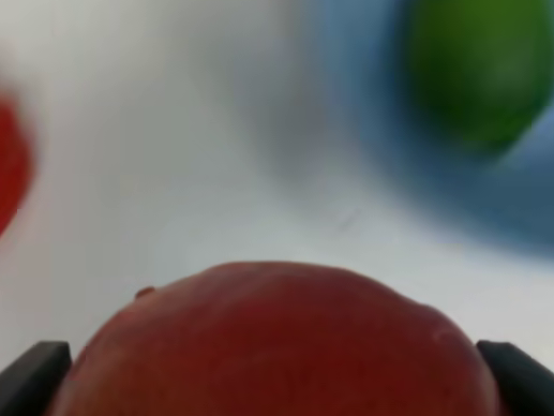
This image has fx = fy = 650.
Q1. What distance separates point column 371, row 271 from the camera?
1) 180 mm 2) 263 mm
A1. 2) 263 mm

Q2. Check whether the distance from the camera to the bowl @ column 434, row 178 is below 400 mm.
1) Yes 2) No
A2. 1) Yes

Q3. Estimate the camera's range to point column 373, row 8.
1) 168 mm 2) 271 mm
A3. 2) 271 mm

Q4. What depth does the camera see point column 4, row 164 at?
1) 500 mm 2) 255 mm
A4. 2) 255 mm

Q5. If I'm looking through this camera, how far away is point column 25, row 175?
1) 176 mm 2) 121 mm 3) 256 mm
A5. 3) 256 mm

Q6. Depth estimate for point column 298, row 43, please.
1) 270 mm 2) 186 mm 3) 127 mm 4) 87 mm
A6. 1) 270 mm

